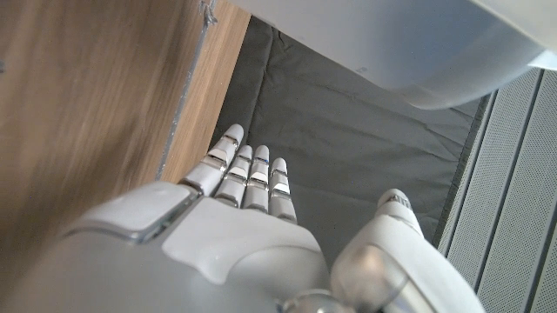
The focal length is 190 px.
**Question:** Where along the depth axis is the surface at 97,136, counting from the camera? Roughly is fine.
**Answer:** ~15 cm

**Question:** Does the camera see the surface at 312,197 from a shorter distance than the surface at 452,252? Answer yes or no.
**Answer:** Yes

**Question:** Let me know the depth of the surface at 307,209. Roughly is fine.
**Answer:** ~61 cm

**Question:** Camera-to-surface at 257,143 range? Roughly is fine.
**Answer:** ~57 cm

